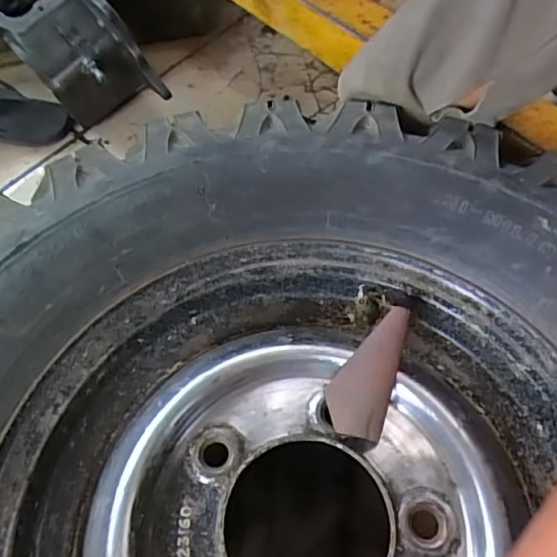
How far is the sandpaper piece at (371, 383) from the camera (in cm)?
41.6
